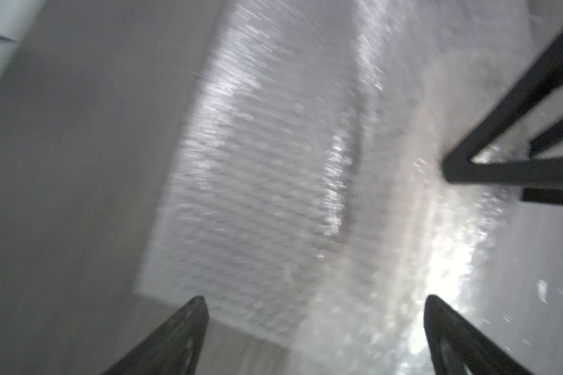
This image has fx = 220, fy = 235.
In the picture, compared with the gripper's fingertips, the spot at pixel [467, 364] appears lower.
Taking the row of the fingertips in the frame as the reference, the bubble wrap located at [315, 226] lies above it.
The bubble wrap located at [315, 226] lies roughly 9.6 cm from the fingertips.
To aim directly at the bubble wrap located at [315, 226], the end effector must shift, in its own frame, down.
